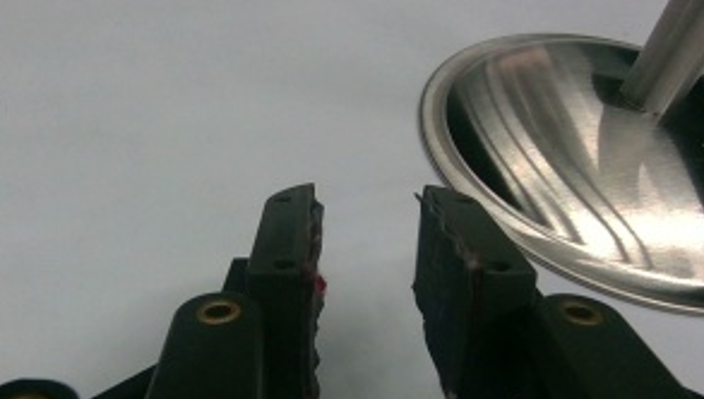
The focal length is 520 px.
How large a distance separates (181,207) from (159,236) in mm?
12

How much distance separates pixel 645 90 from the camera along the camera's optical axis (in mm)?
185

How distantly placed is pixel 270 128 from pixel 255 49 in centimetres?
5.4

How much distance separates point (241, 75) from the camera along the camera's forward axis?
0.680 ft

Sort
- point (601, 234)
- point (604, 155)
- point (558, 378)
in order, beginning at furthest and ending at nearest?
point (604, 155), point (601, 234), point (558, 378)

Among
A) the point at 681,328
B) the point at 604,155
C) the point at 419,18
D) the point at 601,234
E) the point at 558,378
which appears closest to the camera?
the point at 558,378

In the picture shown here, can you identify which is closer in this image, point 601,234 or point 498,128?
point 601,234

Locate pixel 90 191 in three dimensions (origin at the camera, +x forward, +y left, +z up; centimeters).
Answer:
(15.8, 8.2, 0.3)

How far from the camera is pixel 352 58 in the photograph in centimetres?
22.3

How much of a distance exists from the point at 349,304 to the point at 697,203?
119mm

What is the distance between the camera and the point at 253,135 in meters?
0.182

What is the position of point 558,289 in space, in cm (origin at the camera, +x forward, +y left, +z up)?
(14.8, -5.7, -2.5)

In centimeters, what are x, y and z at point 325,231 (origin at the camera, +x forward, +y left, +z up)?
(15.5, 0.8, -1.0)

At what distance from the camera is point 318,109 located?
0.644ft

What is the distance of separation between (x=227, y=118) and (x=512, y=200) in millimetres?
102

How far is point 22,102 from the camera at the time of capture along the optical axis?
0.185m

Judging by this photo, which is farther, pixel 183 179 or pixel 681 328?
pixel 183 179

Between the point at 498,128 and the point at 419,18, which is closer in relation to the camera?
the point at 498,128

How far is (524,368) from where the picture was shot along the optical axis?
7.3cm

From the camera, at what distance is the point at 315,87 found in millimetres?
206

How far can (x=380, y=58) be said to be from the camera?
0.225 meters

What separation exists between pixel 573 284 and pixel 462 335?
0.086 meters

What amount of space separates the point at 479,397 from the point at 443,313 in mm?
14
